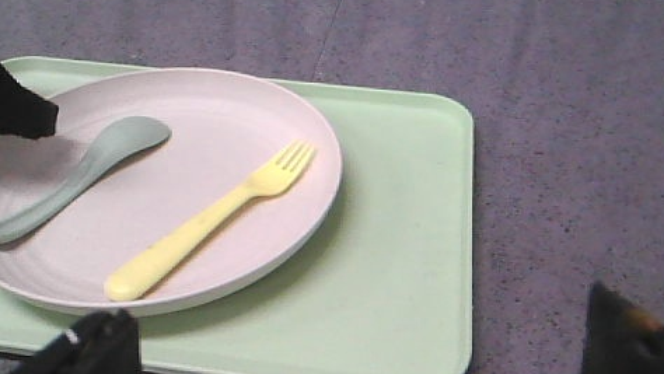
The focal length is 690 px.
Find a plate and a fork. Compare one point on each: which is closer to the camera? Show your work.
Plate: pixel (230, 119), depth ~ 49.0 cm
Fork: pixel (273, 177), depth ~ 44.2 cm
Depths: 44.2 < 49.0
Closer: fork
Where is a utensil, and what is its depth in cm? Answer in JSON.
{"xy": [128, 135], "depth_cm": 45.7}
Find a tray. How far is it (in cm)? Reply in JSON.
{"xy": [362, 320], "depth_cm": 35.8}
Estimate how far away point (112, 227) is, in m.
0.41
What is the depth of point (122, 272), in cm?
37.5
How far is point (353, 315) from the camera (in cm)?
36.1
